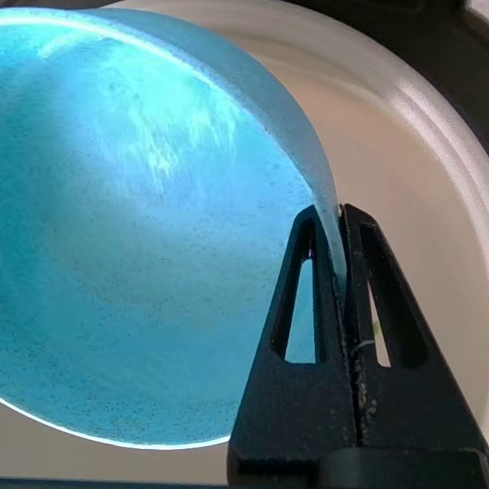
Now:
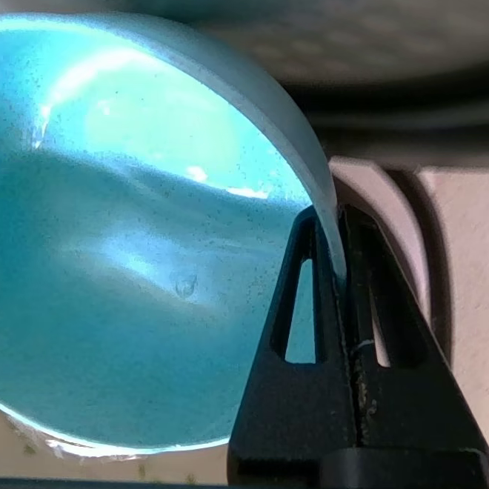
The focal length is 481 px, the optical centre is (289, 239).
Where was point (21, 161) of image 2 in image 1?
moved
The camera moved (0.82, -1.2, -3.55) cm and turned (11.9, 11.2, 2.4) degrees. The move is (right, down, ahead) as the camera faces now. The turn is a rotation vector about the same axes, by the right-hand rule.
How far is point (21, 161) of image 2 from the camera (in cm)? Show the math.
In image 1: it moved, so can't triangulate
Depth by eye ≈ 14.5 cm
